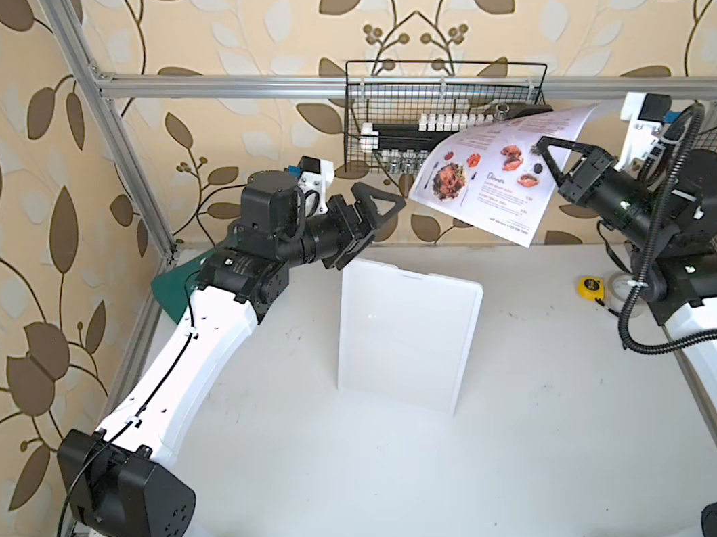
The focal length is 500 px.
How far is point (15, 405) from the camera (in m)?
0.761
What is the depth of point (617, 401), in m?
0.908
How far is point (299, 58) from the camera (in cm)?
90.9
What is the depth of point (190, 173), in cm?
110.5
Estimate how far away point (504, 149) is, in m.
0.679
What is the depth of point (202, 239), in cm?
124.1
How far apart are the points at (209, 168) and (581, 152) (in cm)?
79.0
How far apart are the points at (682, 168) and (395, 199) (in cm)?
32.6
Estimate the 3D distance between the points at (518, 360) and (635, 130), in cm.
60.3
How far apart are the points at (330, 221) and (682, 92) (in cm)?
74.5
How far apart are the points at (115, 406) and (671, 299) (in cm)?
100.0
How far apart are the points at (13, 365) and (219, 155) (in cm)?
55.7
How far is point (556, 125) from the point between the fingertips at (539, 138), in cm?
2.7
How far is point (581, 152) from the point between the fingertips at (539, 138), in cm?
6.4
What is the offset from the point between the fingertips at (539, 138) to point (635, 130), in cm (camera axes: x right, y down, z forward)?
8.8, 1.3, -6.9
